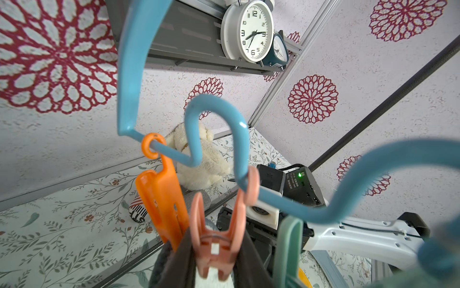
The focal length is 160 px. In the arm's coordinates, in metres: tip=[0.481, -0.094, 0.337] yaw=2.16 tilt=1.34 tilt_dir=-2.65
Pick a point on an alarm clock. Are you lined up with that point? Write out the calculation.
Alarm clock: at (246, 28)
Going straight down, the gripper lands at: (219, 233)
Error right in the image ≈ 0.036 m
Error up in the image ≈ 0.356 m
Image right, in the arm's axes = (cos(yaw), sin(yaw)) = (cos(2.16), sin(2.16)) = (-0.556, 0.831)
Image up, in the arm's axes = (-sin(yaw), cos(yaw)) = (-0.831, -0.556)
Move = error right × image right + error up × image up = 0.036 × (-0.556, 0.831) + 0.356 × (-0.831, -0.556) = (-0.316, -0.168) m
Goal = tip + move = (0.481, -0.094) + (-0.316, -0.168) = (0.165, -0.262) m
Distance to move = √((-0.316)² + (-0.168)²) = 0.358 m
Lined up (within 0.02 m)? 0.358 ≥ 0.02, so no
